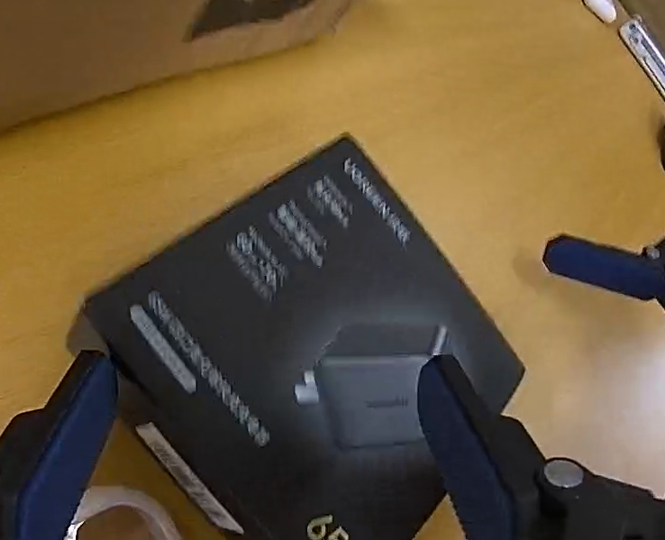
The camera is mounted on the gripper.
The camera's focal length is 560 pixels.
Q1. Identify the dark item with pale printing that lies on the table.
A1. It is a black product box with a picture of a charger on it.

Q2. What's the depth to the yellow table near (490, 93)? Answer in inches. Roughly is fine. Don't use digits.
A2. Twelve inches.

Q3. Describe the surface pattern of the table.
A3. The table has a faint, light wood-grain pattern.

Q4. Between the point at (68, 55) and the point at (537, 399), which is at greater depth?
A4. The point at (537, 399).

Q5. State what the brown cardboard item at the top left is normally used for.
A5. Packing and storing things

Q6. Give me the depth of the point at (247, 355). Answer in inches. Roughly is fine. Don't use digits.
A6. Five inches.

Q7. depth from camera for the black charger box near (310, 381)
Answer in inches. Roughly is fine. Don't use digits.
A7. Five inches.

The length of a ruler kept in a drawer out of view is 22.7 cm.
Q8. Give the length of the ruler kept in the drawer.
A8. The ruler in the drawer is 22.7 cm long.

